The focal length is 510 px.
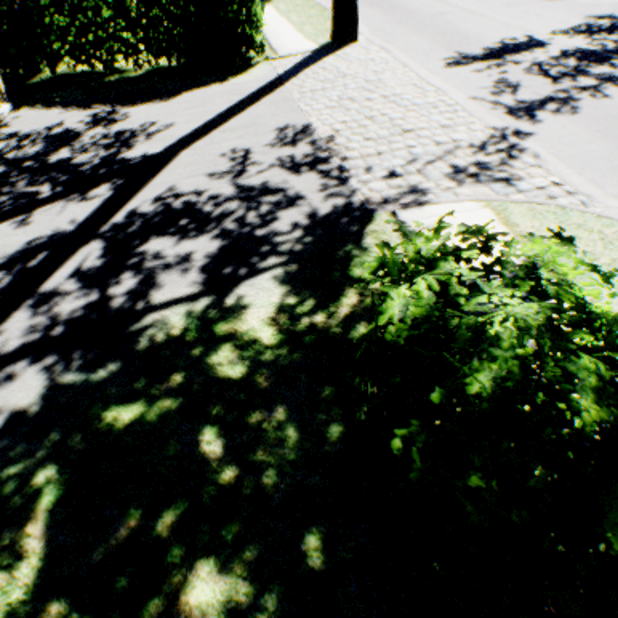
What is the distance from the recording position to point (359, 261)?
23.5 ft

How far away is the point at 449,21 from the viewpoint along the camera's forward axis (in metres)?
17.9

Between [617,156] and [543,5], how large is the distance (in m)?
13.0

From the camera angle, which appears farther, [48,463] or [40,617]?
[48,463]

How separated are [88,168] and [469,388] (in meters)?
9.59

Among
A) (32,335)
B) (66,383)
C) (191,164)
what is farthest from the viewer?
(191,164)

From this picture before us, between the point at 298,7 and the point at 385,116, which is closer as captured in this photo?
the point at 385,116

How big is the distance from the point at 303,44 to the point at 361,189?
1024 centimetres

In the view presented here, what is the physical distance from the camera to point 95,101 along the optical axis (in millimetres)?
13349

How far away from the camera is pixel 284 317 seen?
20.6 feet

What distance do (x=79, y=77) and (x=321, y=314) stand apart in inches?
551

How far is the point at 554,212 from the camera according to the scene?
7.79 metres

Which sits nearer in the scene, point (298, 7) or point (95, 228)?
point (95, 228)

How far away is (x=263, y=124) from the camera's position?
11362 mm

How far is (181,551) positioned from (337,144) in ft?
26.9

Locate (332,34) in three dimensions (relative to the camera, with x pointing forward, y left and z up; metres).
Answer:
(16.36, -0.68, 8.89)

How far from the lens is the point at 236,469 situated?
469cm

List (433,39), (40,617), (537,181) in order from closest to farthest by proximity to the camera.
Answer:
(40,617), (537,181), (433,39)

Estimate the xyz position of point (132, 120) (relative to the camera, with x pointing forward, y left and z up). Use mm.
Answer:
(11992, 4389, 4653)

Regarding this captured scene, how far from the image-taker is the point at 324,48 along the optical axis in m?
15.9

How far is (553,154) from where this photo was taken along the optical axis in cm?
944

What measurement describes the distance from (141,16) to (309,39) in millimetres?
5642

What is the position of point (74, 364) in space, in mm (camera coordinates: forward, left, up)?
(5710, 2749, -639)
